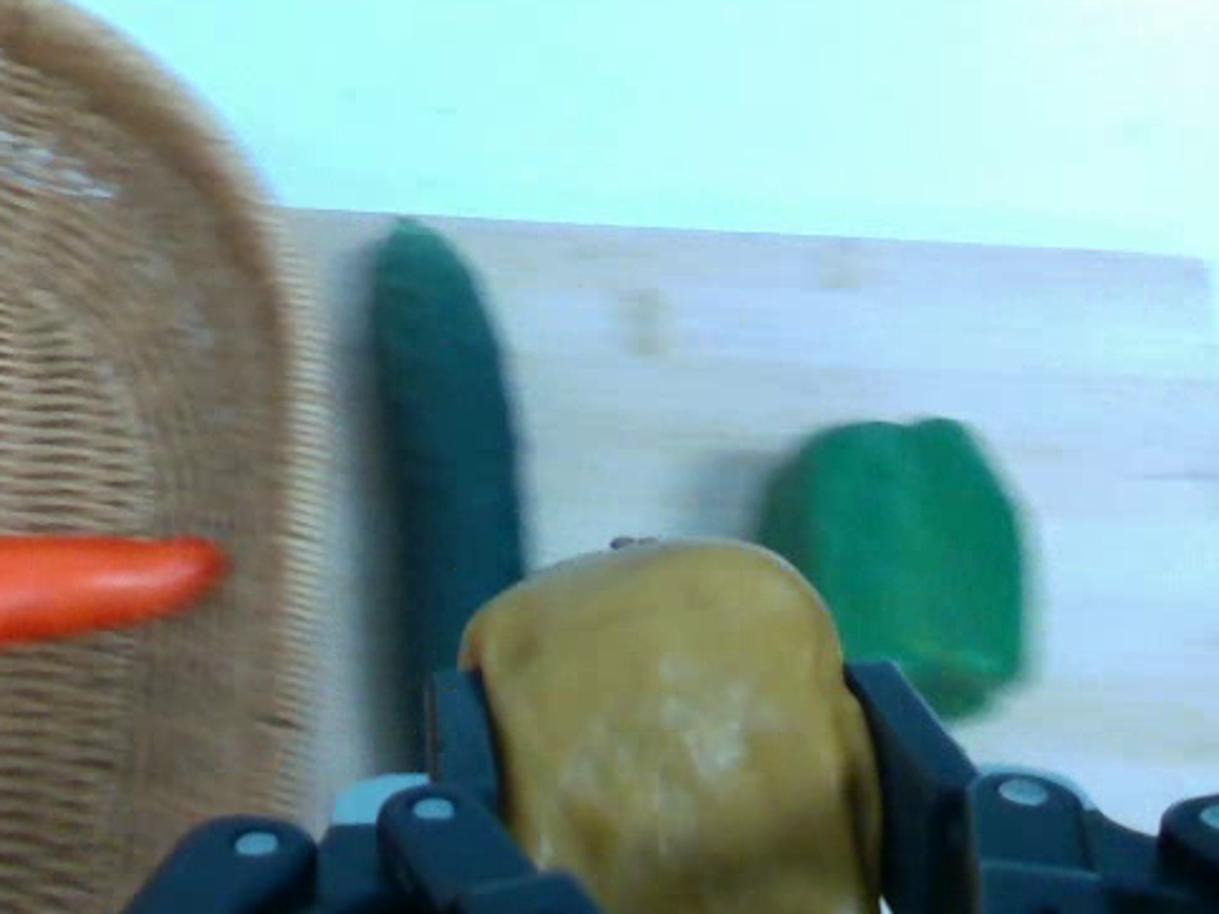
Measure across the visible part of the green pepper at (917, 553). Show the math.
Physical size ~ 8.0 cm
Endpoints: (820, 432), (1016, 676)
Size in pixels = sqrt((1016 - 820)**2 + (676 - 432)**2) = 313 px
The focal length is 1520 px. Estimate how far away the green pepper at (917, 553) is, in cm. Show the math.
Depth = focal length * physical size / size in pixels = 1520 * 8.0 / 313 = 38.8 cm
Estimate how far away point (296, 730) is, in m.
0.34
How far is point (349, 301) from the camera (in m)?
0.45
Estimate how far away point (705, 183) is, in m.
0.49
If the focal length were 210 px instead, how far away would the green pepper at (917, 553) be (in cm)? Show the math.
Depth = focal length * physical size / size in pixels = 210 * 8.0 / 313 = 5.4 cm
